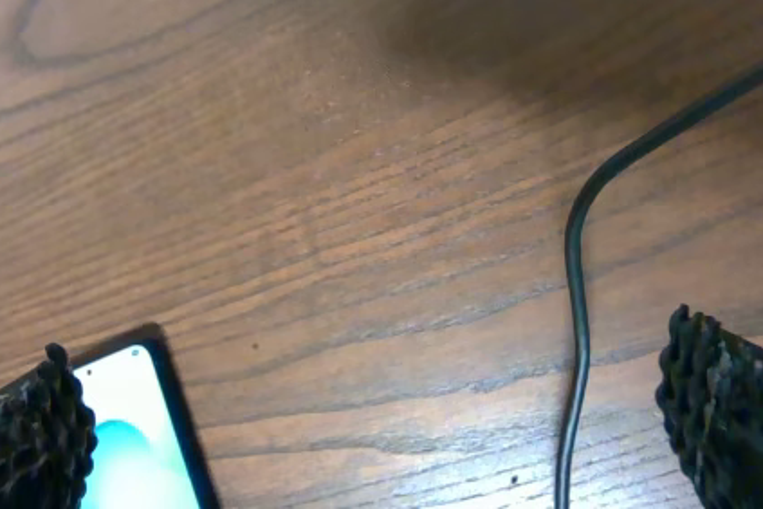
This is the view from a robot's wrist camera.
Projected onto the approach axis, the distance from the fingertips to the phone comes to 10.4 cm.
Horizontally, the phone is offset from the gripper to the left.
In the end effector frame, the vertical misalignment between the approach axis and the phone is 14.8 cm down.
